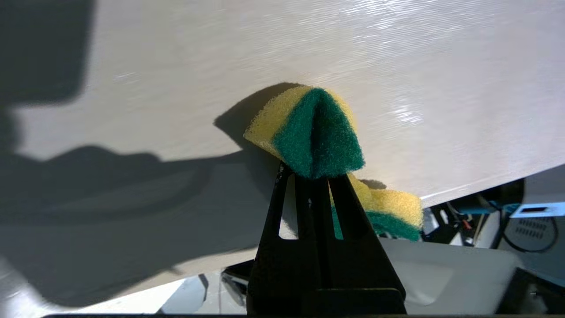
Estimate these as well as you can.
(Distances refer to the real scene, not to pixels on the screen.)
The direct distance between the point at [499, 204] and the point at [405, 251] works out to 9.8in.
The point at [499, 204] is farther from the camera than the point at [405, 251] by 4.7in.
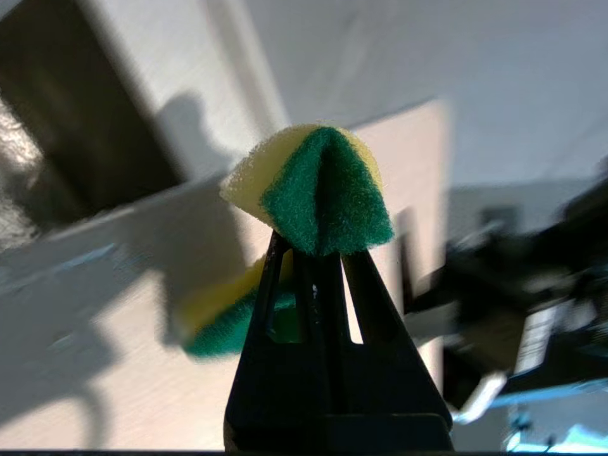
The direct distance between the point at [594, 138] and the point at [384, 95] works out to 9.4in.
